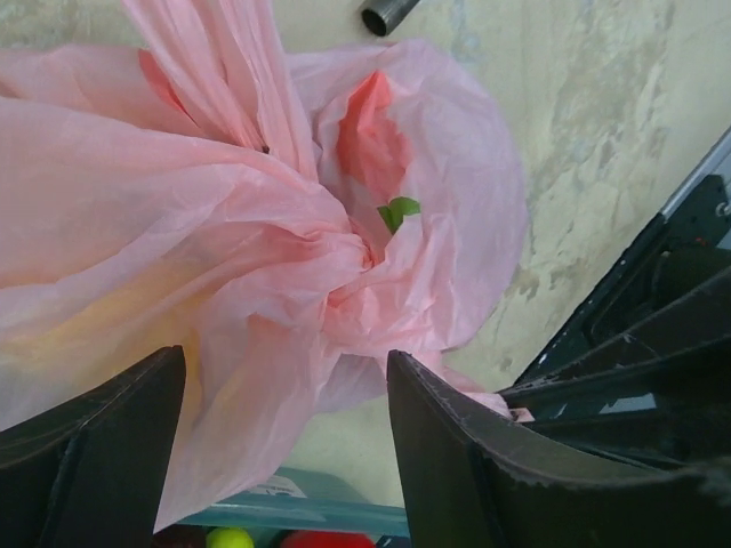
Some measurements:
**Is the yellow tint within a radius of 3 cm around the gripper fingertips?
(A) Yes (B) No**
(B) No

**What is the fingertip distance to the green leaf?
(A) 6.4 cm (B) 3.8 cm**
(A) 6.4 cm

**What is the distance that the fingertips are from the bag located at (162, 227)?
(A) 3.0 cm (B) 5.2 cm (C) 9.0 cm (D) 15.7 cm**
(B) 5.2 cm

